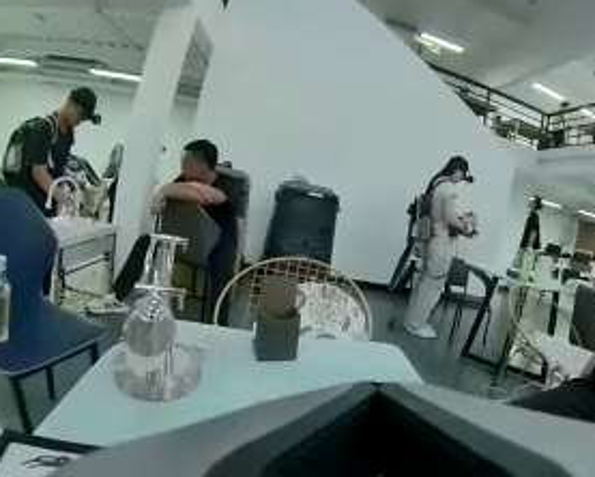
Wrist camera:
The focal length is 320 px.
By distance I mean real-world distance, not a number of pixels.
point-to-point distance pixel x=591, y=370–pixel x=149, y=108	3.2 m
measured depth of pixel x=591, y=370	0.7 m
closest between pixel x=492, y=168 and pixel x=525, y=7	pixel x=492, y=168
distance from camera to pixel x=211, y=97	3.3 m
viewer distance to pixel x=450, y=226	2.4 m
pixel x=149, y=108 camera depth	2.5 m
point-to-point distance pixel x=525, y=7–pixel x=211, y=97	5.8 m
